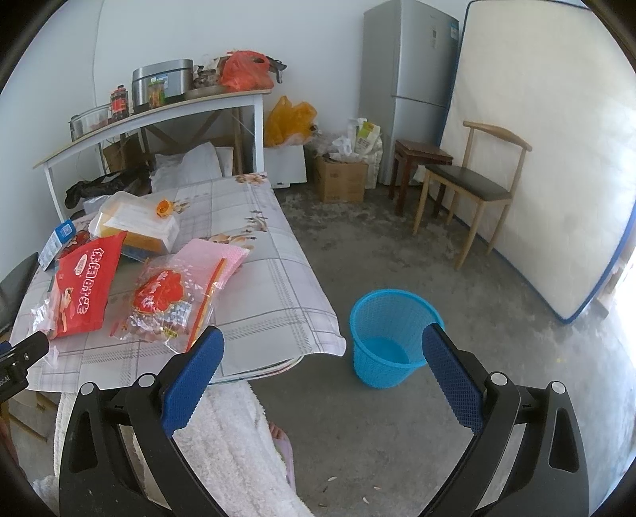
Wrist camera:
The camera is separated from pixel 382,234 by 1.31 meters.
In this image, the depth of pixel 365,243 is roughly 1.23 meters.
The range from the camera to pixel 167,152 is 1.44 meters.
